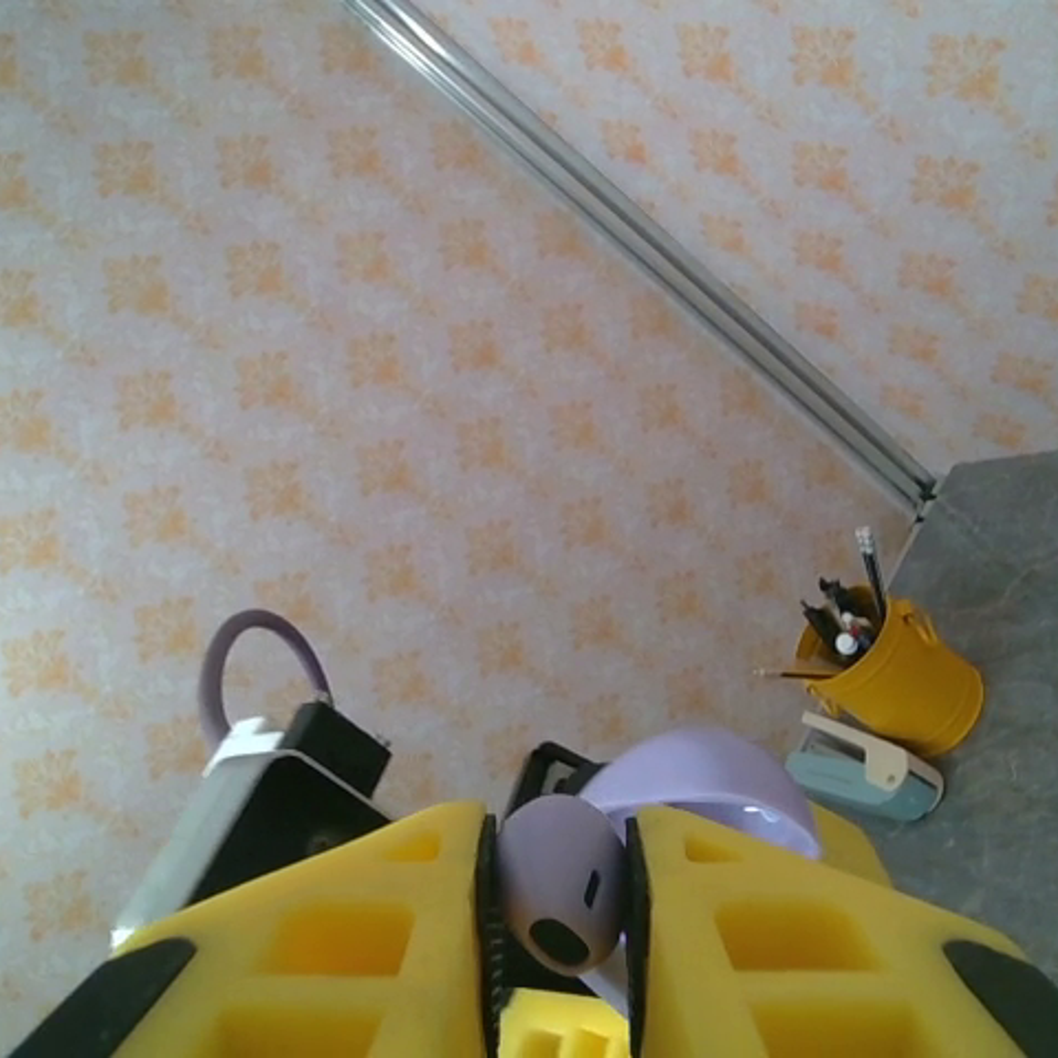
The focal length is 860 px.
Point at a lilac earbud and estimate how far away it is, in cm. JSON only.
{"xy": [560, 849], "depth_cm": 8.6}
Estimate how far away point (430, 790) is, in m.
0.770
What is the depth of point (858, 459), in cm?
93.4
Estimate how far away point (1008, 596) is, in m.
0.717
